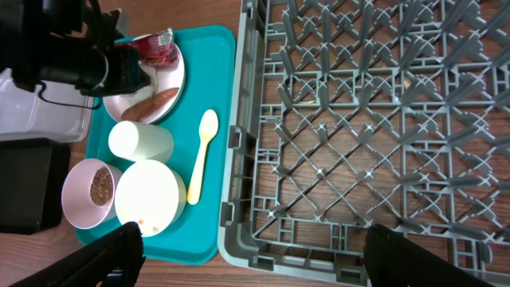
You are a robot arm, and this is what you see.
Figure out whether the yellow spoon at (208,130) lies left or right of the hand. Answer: left
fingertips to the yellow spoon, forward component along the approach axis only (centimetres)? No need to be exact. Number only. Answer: 33
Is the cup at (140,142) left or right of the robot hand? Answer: left
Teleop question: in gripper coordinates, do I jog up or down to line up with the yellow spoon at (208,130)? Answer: down
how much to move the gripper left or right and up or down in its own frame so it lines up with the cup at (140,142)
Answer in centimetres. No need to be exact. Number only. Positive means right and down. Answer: (-17, 9)
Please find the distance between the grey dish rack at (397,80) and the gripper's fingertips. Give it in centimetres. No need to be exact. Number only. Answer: 36
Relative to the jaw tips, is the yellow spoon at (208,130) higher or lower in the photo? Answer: higher
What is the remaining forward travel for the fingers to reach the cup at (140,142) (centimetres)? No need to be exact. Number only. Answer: 28
